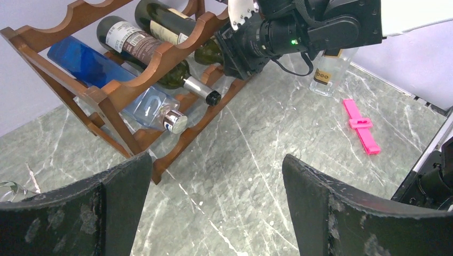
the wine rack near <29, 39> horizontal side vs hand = left
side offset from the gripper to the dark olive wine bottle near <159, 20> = 140 mm to the left
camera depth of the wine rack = 351 mm
